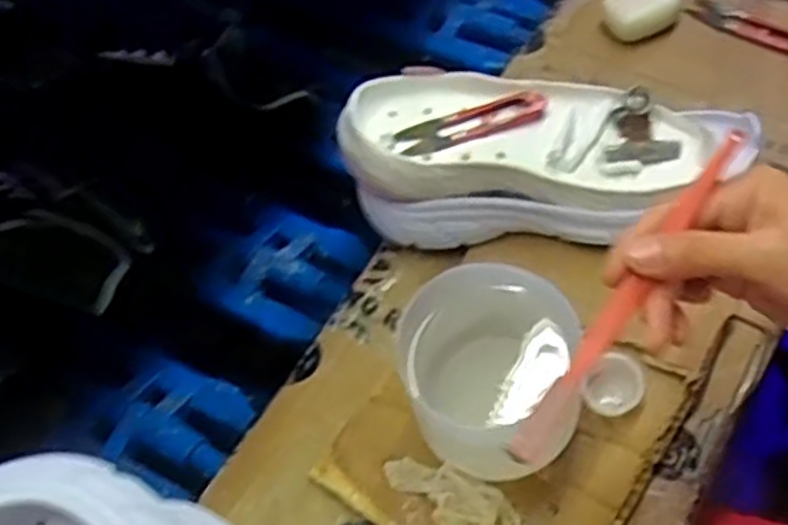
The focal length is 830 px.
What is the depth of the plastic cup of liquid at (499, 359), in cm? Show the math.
Opposite edges: (489, 262), (489, 482)
Real span: about 12.0 cm
Span in pixels = 482 - 262 = 220 px
Distance = focal length * real span / span in pixels = 830 * 12.0 / 220 = 45.3 cm
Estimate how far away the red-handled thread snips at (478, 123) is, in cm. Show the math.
Opposite edges: (393, 148), (547, 101)
Real span: about 10.1 cm
Span in pixels = sqrt((547 - 393)^2 + (148 - 101)^2) = 161 px
Distance = focal length * real span / span in pixels = 830 * 10.1 / 161 = 52.1 cm
